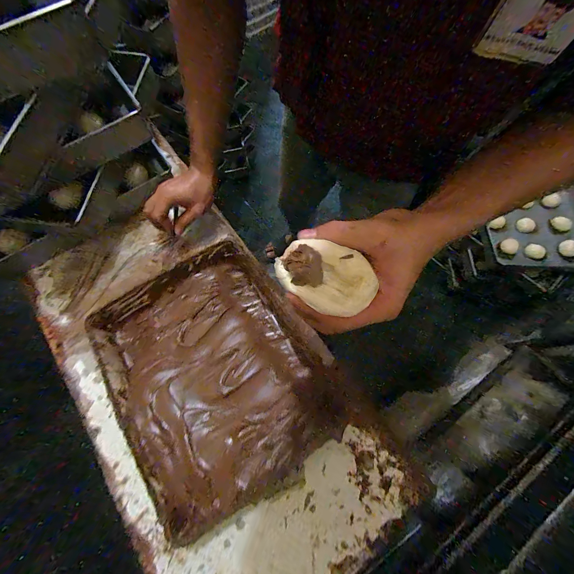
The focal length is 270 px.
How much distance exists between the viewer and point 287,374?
1.480 ft

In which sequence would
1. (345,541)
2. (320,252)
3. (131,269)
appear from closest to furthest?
(320,252) → (345,541) → (131,269)

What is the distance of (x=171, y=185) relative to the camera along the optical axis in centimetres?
46.6

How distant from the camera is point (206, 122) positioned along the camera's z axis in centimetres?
45.0

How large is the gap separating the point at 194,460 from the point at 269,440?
107mm

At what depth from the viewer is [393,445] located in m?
0.42

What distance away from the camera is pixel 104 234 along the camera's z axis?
1.865ft

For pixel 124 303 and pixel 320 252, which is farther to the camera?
pixel 124 303

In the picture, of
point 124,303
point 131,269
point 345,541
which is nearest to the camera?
point 345,541

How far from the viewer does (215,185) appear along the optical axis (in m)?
0.50

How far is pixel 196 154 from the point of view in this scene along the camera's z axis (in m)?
0.47

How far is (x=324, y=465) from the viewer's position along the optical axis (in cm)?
41.7

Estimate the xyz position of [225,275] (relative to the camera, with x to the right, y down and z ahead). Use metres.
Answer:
(-0.116, -0.022, 0.515)

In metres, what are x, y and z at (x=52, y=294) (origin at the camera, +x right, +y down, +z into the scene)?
(-0.450, 0.014, 0.526)

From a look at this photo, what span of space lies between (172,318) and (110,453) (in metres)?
0.22

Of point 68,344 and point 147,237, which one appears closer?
point 68,344

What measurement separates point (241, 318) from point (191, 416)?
0.17 meters

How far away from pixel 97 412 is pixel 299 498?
34.9 cm

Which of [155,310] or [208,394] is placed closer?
[208,394]

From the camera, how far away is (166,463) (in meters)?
0.38

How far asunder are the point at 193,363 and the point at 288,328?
0.17m

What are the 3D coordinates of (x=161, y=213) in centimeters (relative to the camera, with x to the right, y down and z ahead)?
(-21.3, -12.5, 46.5)

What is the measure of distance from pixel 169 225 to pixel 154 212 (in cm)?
3.2
